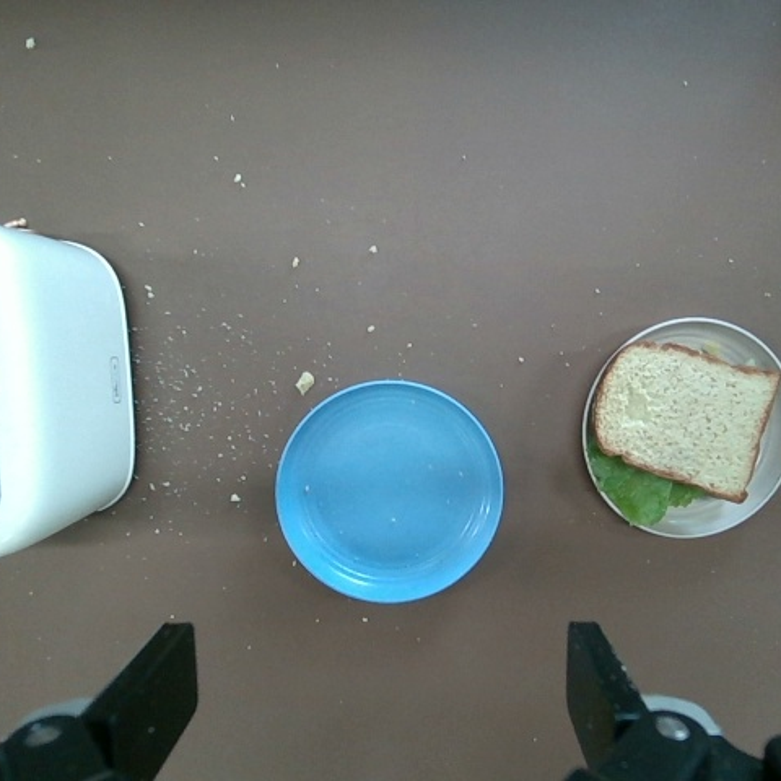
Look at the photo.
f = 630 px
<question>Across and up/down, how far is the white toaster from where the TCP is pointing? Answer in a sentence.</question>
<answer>The move is 24.5 cm to the left and 4.9 cm up.</answer>
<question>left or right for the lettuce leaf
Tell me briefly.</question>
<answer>Right, that's it.</answer>
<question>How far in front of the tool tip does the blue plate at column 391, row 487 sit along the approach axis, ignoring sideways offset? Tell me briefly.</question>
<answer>39.7 cm from the fingertips.</answer>
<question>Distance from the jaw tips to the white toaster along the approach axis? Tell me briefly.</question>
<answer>23.1 cm.</answer>
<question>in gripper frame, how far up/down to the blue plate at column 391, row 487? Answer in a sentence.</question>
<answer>For the arm to point straight at the blue plate at column 391, row 487, its up/down shift in the gripper's frame is 5.3 cm down.</answer>
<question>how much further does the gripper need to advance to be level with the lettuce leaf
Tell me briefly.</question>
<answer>Roughly 37.8 cm.</answer>
